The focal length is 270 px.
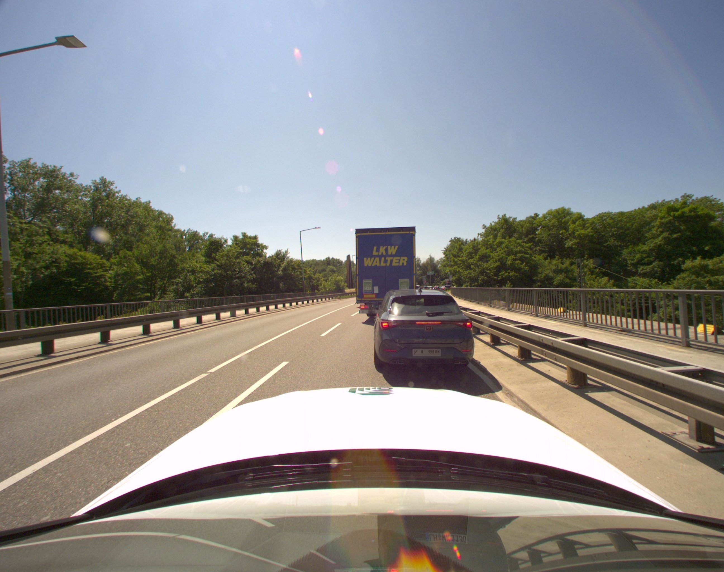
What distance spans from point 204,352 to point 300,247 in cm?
2733

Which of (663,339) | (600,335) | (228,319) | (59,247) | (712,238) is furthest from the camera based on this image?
(712,238)

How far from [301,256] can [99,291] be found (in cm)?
2839

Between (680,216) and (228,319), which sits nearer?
(228,319)

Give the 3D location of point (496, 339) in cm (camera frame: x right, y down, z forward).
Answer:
(299, 126, 625)

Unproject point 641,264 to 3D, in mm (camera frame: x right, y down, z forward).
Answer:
(49448, -3457, 48842)

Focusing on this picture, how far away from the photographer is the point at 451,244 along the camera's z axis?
5913 cm

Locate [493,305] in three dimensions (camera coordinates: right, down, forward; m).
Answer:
(6.89, 1.14, 14.69)

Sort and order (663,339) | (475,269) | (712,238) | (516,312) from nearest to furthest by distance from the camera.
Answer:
(663,339), (516,312), (475,269), (712,238)

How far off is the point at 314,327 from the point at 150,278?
3744 cm

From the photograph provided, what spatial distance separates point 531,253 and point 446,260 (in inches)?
764

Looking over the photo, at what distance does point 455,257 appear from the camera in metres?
53.8

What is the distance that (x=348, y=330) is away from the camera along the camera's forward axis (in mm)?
9472

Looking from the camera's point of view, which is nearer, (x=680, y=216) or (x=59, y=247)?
(x=59, y=247)

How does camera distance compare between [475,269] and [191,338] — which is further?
[475,269]

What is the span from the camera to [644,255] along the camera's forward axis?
4866 centimetres

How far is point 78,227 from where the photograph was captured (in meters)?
48.0

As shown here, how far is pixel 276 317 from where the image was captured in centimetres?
1468

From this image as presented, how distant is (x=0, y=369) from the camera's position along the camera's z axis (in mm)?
5146

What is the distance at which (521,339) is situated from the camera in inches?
173

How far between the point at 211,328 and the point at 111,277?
33.8 meters

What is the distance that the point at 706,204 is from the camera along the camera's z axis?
171 feet

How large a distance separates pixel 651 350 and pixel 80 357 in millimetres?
11629
